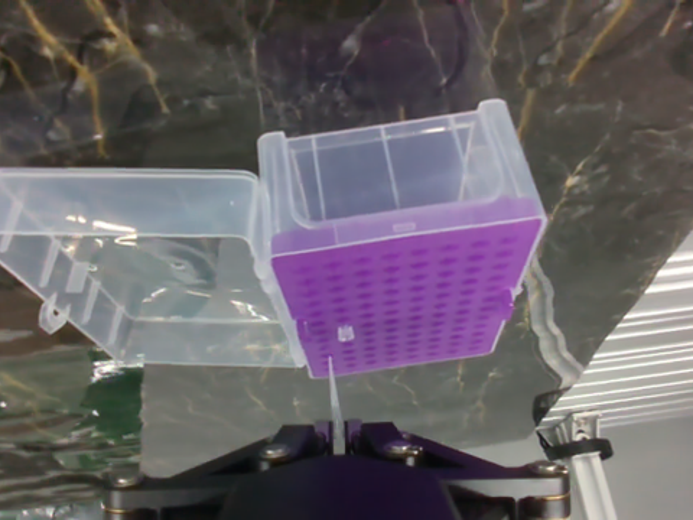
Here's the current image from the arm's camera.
Euclidean the spot at pixel (657, 406)–the spot at pixel (389, 332) (cm):
54.6
which farther the spot at pixel (389, 332) or the spot at pixel (679, 22):
spot at pixel (389, 332)
farther one between the spot at pixel (327, 397) and the spot at pixel (20, 253):
spot at pixel (327, 397)
lens-to-spot at pixel (67, 178) distance (cm):
20.2
lens-to-spot at pixel (650, 58) distance (cm):
19.9
